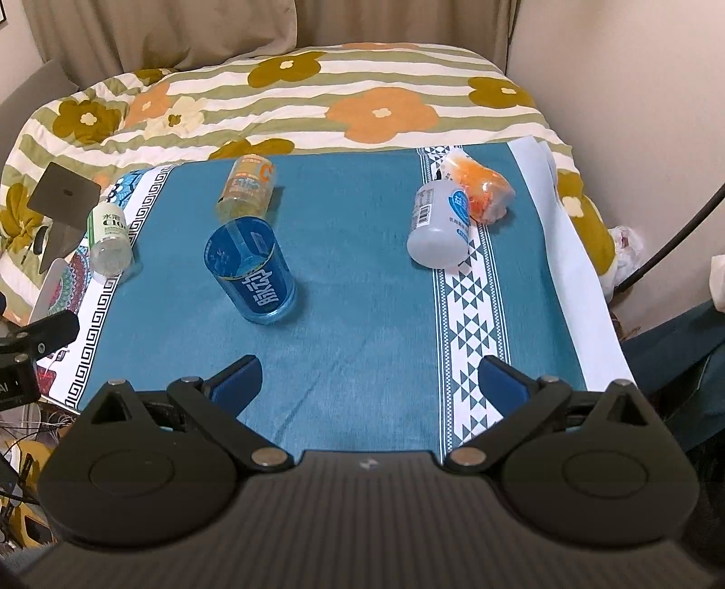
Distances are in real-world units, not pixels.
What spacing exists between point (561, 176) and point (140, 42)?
172.6cm

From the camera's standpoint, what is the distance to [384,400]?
0.913ft

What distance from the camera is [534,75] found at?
3.186 ft

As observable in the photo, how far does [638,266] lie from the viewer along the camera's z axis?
24.54 inches

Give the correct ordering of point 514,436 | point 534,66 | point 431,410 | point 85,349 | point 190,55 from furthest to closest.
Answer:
point 190,55, point 534,66, point 85,349, point 431,410, point 514,436

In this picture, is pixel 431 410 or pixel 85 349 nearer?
pixel 431 410

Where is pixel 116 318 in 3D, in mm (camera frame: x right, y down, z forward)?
(-303, 45, 324)

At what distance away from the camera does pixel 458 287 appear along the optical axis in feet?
1.091

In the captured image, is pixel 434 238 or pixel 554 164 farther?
pixel 554 164

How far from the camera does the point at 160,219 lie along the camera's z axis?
0.402 metres

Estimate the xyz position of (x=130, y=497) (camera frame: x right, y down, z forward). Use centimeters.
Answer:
(-3.9, 3.6, 3.7)

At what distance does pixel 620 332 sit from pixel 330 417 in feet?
2.747

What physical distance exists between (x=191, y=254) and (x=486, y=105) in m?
0.833

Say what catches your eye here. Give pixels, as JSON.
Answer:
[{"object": "blue cup", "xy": [250, 272]}]

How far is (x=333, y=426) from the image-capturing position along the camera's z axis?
0.267 metres

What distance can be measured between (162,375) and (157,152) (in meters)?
0.793

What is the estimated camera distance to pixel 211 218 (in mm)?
396

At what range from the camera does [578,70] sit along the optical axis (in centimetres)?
72.3
